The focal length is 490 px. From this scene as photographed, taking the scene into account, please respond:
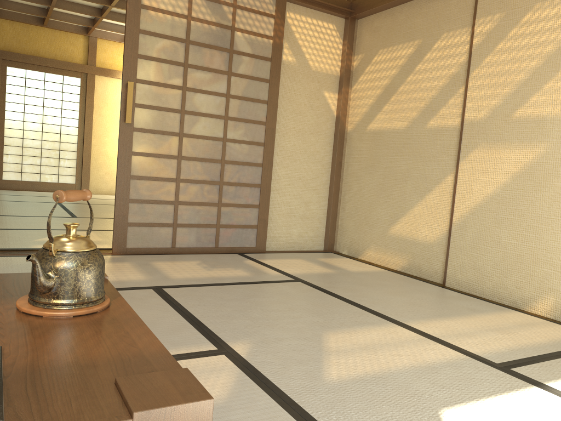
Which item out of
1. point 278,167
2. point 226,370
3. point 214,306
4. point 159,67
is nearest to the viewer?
point 226,370

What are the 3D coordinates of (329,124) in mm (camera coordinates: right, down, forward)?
(471, -824, 4667)

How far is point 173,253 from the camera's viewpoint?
3.90m

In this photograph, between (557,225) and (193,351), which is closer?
(193,351)

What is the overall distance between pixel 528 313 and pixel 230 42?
2950 millimetres

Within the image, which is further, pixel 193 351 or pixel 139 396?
pixel 193 351

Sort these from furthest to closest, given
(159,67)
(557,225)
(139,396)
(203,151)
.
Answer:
(203,151) → (159,67) → (557,225) → (139,396)

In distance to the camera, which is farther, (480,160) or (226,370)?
(480,160)

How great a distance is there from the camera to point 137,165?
3698 mm

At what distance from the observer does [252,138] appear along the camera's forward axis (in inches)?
164

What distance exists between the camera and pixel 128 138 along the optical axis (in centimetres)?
363

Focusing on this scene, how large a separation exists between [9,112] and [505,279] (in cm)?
839

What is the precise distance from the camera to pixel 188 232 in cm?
396

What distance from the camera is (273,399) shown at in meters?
1.55

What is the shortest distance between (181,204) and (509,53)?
2.60 metres

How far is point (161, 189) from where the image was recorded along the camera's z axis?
12.5 feet

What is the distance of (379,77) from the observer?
4.33m

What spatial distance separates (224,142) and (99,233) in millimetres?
1583

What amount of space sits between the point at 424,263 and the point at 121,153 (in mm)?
2463

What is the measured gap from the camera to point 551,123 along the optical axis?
2.95 m

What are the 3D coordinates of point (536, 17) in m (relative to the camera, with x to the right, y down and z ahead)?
(1.61, -1.21, 3.05)

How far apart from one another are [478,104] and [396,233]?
48.4 inches

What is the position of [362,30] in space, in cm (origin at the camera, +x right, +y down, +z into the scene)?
(77, -168, 455)
